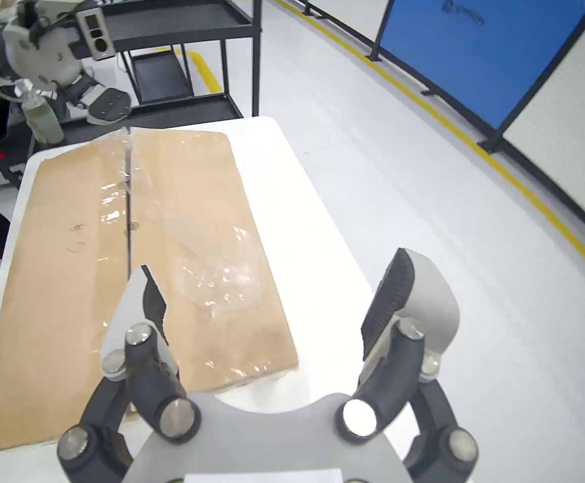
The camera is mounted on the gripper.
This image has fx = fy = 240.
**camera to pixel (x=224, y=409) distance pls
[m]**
0.065 m

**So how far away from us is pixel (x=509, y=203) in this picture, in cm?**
155.0 cm

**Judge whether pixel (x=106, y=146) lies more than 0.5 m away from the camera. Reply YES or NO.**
NO

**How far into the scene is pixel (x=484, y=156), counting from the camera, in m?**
1.795 m

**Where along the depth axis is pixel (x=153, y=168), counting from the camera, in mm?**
268 mm

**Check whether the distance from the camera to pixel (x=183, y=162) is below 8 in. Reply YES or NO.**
NO

